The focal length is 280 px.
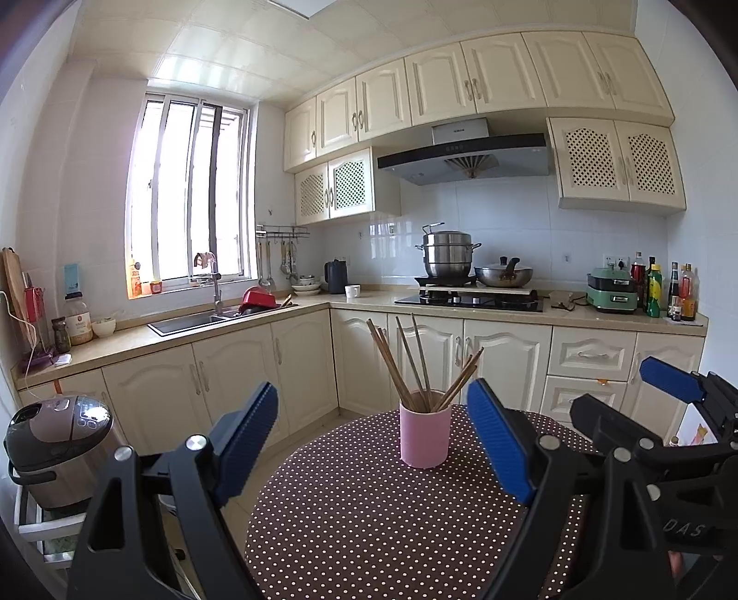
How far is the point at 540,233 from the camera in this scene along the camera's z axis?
142.9 cm

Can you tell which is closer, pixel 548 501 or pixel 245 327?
pixel 548 501

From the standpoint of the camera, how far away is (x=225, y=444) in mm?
77

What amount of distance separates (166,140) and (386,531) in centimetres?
216.6

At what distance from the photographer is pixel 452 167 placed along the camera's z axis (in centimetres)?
139.9

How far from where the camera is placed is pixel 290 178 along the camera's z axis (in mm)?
2041

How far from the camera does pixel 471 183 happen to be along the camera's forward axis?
63.76 inches

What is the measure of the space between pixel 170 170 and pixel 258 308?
1.12 meters

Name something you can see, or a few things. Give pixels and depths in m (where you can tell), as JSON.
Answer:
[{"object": "rice cooker", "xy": [55, 443]}, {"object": "sink", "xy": [194, 322]}, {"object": "brown white-dotted cloth", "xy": [369, 521], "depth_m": 0.300}, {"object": "pink cup", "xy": [425, 436], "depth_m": 0.392}]

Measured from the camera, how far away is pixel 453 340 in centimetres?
128.2

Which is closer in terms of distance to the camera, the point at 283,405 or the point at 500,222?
the point at 283,405

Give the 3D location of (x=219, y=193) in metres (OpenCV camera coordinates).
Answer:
(-1.071, -0.815, 1.682)

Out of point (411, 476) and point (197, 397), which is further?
point (197, 397)

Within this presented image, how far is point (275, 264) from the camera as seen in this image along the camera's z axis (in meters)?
2.01

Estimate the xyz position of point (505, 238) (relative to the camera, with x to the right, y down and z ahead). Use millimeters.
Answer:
(820, -433, 1569)

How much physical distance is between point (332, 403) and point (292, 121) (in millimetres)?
2138

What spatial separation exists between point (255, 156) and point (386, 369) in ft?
5.71

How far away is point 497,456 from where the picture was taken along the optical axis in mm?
85
